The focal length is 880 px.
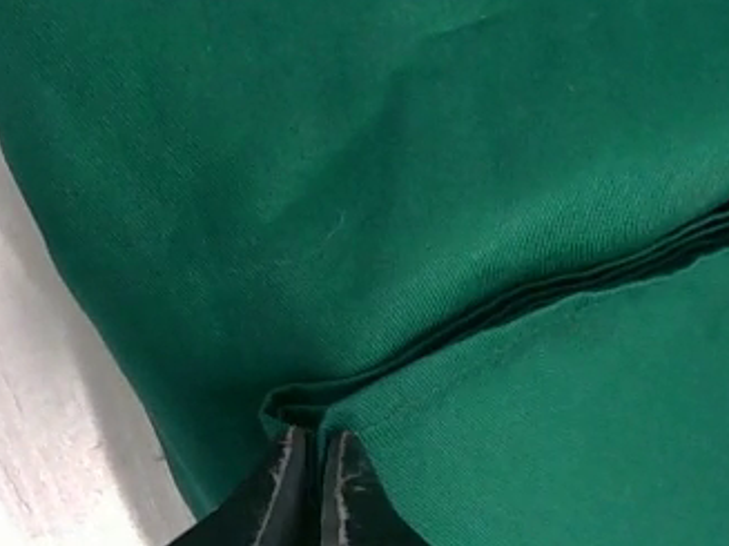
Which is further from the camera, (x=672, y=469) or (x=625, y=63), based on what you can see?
(x=672, y=469)

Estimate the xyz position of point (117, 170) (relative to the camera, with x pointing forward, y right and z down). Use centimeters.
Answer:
(14.7, -4.1, -1.7)

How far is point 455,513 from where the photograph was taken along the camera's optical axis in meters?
0.20

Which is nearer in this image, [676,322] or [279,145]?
[279,145]

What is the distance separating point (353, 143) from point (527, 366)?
0.09 m

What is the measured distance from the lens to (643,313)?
0.771 feet

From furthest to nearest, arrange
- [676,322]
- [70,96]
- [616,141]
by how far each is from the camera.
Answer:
[676,322]
[616,141]
[70,96]

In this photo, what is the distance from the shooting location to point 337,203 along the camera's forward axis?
0.15 meters

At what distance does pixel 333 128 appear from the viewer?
15.2 centimetres

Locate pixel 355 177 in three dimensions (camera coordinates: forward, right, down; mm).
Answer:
(152, -2, -16)

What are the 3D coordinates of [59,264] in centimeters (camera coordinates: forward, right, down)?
(15.7, -5.5, -0.1)

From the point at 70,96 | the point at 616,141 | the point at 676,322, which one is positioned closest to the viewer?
the point at 70,96

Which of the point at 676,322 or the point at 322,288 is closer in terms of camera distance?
the point at 322,288

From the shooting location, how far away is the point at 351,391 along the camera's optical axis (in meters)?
0.15

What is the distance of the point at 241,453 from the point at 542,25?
0.319 ft

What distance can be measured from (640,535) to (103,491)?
155 millimetres

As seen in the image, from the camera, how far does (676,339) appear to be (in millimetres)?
242

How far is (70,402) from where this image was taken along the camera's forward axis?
19.9 centimetres

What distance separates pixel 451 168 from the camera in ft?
0.51

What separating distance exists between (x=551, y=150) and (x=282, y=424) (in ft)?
0.23

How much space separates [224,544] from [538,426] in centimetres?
14.6

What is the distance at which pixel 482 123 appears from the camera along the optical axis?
0.16 m
